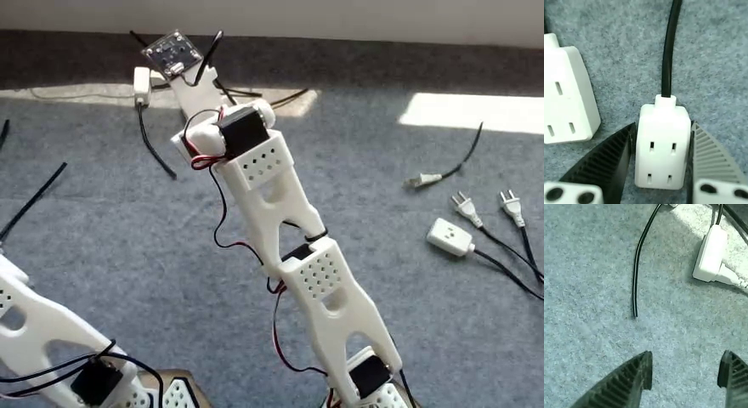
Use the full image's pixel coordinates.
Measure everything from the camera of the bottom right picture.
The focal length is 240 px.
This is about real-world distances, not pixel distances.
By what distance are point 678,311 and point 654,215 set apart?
0.105 metres

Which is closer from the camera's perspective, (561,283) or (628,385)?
(628,385)

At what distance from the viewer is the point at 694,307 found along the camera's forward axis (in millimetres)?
245

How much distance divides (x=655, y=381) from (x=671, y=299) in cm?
8.5

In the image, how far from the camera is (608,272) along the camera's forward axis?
0.255 metres

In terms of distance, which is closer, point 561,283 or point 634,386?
point 634,386

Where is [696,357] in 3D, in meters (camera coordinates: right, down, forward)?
(0.052, 0.052, 0.235)

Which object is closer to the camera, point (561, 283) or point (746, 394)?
point (746, 394)

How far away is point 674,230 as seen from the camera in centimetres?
26.3

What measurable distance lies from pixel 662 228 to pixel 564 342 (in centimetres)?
15.7

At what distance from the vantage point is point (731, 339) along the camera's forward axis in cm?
23.8

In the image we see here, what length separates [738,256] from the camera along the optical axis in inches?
10.07

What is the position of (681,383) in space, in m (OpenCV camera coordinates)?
(0.035, 0.077, 0.231)

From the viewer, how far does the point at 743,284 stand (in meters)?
0.236

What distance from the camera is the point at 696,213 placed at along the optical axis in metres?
0.267

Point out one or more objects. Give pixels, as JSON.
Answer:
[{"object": "white cord fitting", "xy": [711, 254]}]

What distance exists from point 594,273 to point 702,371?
0.150m

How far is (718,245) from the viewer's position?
0.230m
